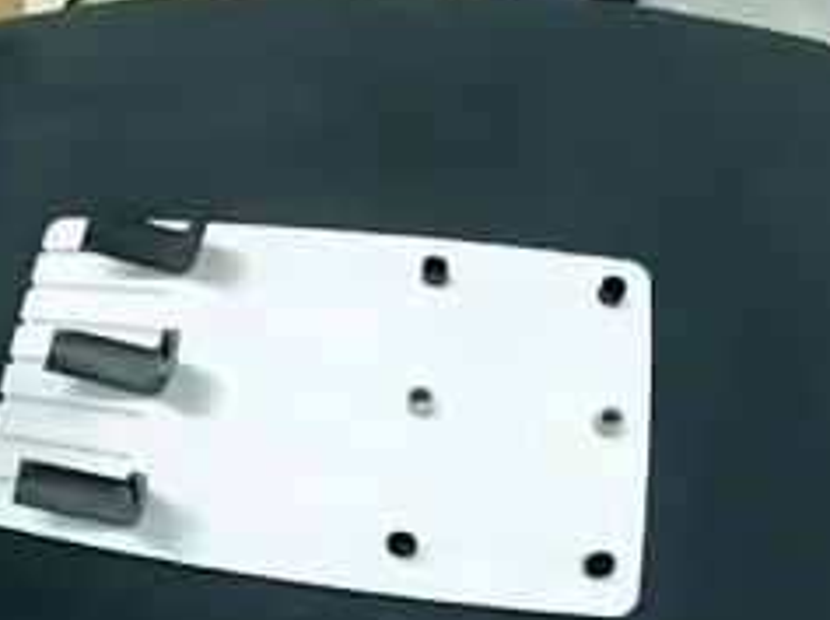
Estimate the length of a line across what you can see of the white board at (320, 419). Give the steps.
Physical span ≈ 15.8 cm
Endpoints: (304, 581), (340, 233)
Apparent span = √((340 - 304)² + (581 - 233)²) = 350 px
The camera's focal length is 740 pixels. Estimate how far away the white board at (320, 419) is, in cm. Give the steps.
Distance = focal length × physical span / apparent span = 740 × 15.8 / 350 = 33.4 cm
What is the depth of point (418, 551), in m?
0.294
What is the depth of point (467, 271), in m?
0.326
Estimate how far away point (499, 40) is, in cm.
37.6
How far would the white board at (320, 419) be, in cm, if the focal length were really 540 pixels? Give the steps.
Distance = focal length × physical span / apparent span = 540 × 15.8 / 350 = 24.4 cm
